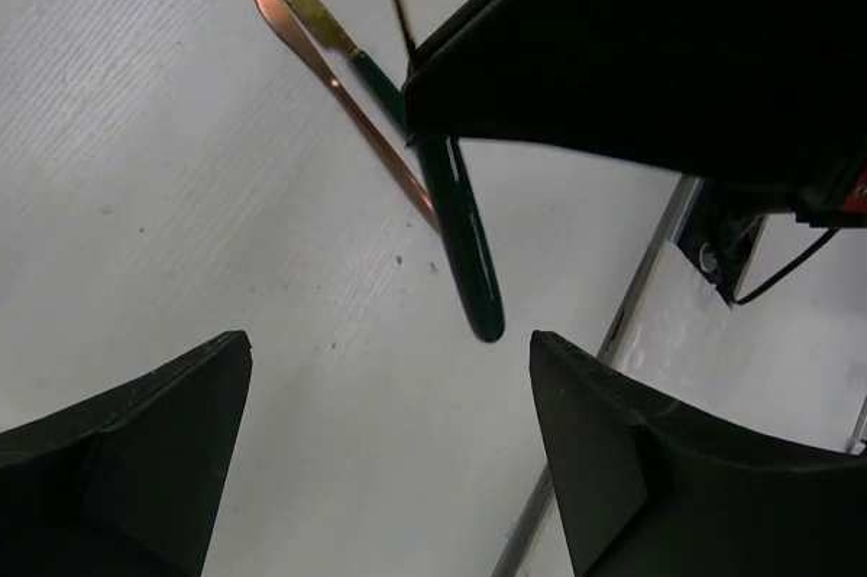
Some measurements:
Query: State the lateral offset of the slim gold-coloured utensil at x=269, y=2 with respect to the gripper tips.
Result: 7.1cm to the left or so.
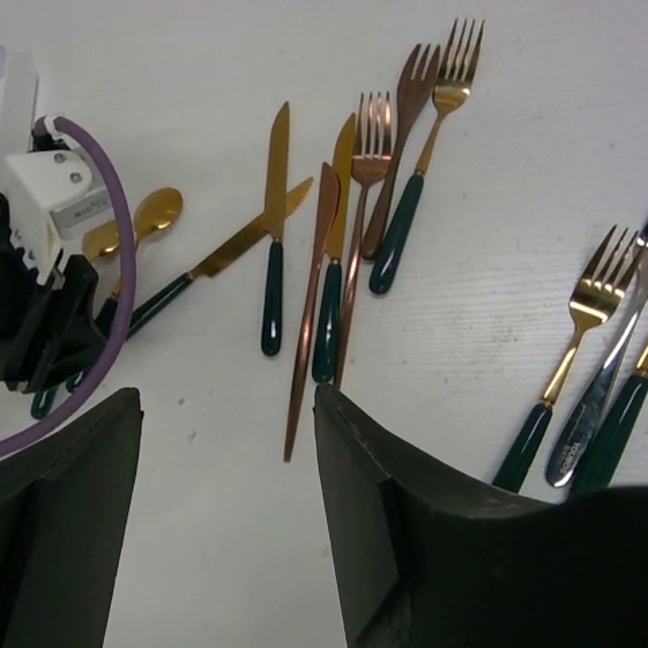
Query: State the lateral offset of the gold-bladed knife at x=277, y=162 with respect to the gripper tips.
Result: 3.1cm to the right or so.
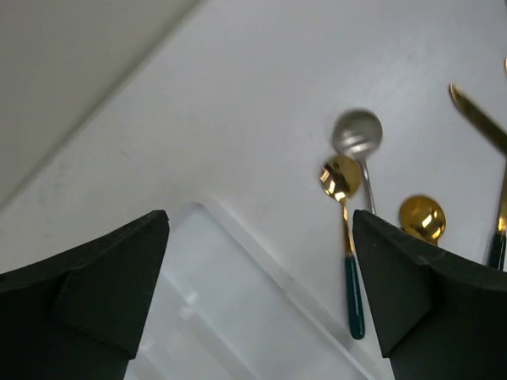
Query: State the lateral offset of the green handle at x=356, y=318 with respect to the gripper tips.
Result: 9.1cm to the right or so.
